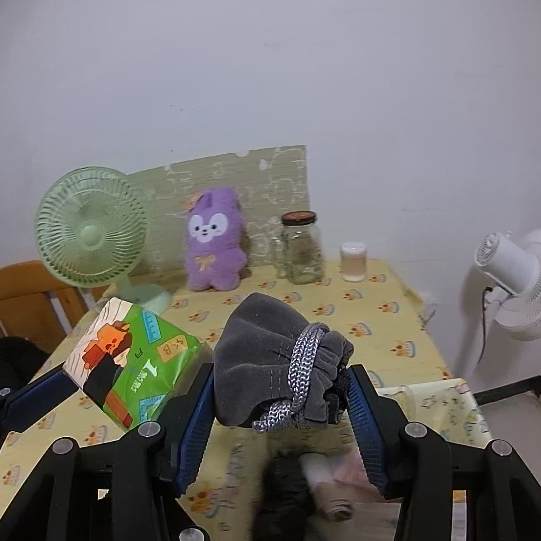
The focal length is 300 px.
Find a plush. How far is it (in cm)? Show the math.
Location: (215, 240)
Endpoints: (216, 188), (216, 290)
Apparent size = 290 - 188 = 102 px
Actual size ≈ 22.5 cm
Depth = focal length * actual size / apparent size = 300 * 22.5 / 102 = 66.2 cm
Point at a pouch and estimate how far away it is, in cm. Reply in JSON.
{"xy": [275, 364], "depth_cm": 10.3}
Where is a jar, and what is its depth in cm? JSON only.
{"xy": [301, 247], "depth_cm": 59.3}
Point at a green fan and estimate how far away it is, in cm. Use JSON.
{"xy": [93, 232], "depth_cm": 41.2}
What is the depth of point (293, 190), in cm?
65.3
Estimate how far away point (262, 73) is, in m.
0.522
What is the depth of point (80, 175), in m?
0.376
